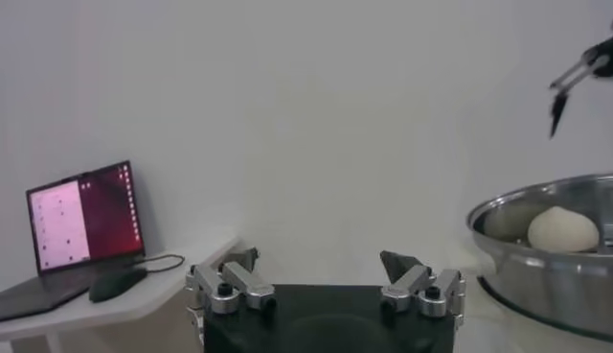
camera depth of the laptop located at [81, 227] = 86.0 centimetres
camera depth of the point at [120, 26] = 80.2 centimetres
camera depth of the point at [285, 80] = 73.0 centimetres
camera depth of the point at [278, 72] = 73.2 centimetres
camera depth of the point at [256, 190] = 77.7 centimetres
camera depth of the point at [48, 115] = 87.5 centimetres
